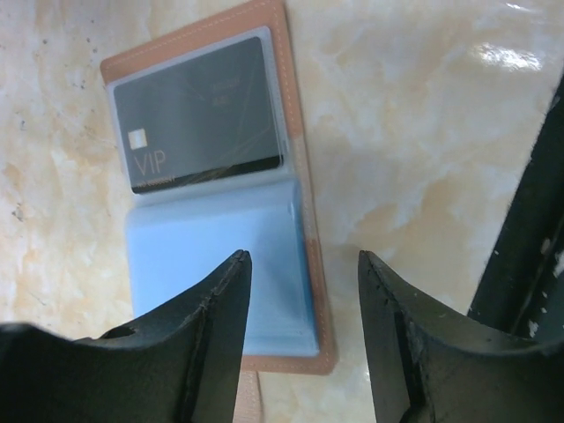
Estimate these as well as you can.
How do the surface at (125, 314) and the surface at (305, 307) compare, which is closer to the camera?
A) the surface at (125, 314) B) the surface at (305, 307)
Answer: B) the surface at (305, 307)
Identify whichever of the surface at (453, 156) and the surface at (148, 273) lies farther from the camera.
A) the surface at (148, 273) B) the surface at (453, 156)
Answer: A) the surface at (148, 273)
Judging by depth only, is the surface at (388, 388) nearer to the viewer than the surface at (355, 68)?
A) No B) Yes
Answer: B) Yes
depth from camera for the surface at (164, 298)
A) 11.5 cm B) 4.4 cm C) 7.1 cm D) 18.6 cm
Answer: D) 18.6 cm
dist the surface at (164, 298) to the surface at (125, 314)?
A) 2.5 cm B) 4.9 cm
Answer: B) 4.9 cm
